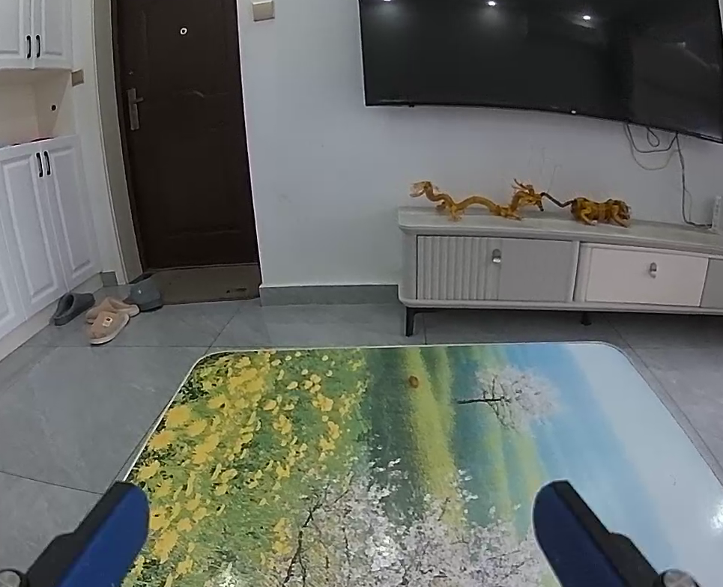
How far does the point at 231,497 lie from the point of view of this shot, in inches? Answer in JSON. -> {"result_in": 14.2}
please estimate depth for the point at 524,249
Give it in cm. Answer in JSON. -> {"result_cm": 153.0}
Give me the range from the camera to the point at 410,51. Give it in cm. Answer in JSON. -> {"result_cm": 152.4}
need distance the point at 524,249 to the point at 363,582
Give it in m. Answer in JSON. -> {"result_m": 1.421}
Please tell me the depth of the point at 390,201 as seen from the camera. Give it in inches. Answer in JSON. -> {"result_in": 70.9}
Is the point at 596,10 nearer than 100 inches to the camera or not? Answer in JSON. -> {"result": true}
